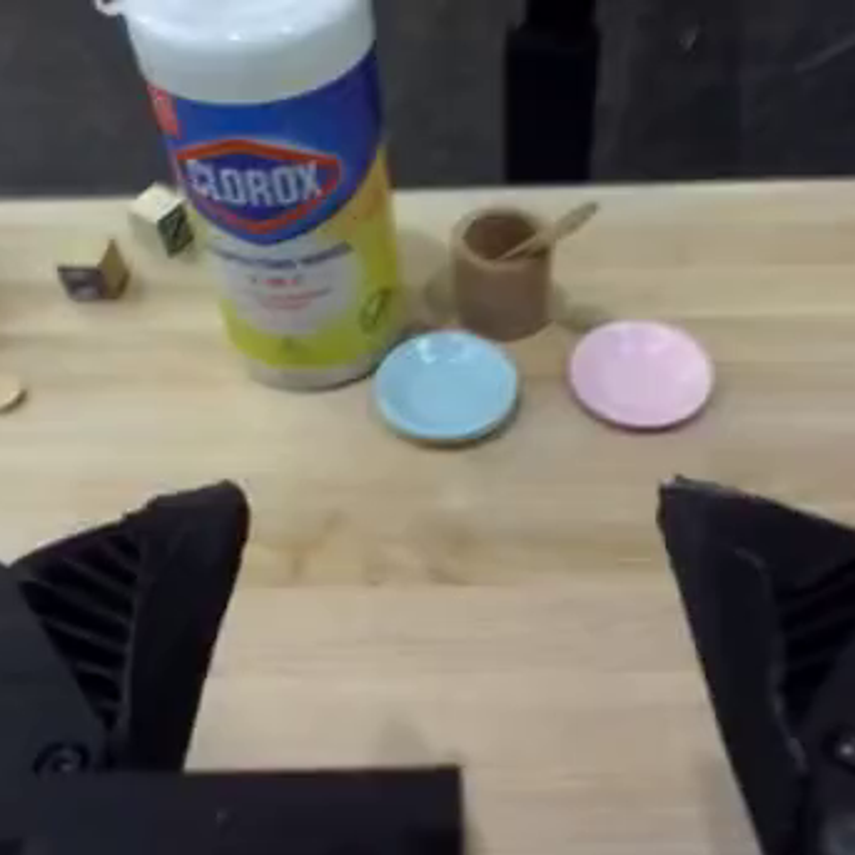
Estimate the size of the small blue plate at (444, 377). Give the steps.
Actual size: about 7.9 cm
Edge pixels: (375, 387), (517, 387)
Size in pixels = 517 - 375 = 142 px
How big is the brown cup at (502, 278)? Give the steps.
Actual size: about 7.7 cm
Edge pixels: (502, 208), (502, 340)
Size in pixels = 340 - 208 = 132 px
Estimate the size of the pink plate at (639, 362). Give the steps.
Actual size: about 7.9 cm
Edge pixels: (569, 375), (711, 375)
Size in pixels = 711 - 569 = 142 px
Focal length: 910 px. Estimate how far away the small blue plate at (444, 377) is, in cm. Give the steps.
Distance = focal length * actual size / size in pixels = 910 * 7.9 / 142 = 50.6 cm
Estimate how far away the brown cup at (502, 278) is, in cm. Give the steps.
Distance = focal length * actual size / size in pixels = 910 * 7.7 / 132 = 53.1 cm
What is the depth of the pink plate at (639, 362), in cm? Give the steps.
Distance = focal length * actual size / size in pixels = 910 * 7.9 / 142 = 50.6 cm
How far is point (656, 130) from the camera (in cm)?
219.1
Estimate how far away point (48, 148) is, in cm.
227.2
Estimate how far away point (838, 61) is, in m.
2.348
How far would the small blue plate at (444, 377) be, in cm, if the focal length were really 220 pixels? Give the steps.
Distance = focal length * actual size / size in pixels = 220 * 7.9 / 142 = 12.2 cm
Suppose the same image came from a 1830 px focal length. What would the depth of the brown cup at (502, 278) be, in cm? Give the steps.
Distance = focal length * actual size / size in pixels = 1830 * 7.7 / 132 = 106.8 cm
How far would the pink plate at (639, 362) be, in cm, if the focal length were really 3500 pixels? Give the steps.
Distance = focal length * actual size / size in pixels = 3500 * 7.9 / 142 = 194.7 cm
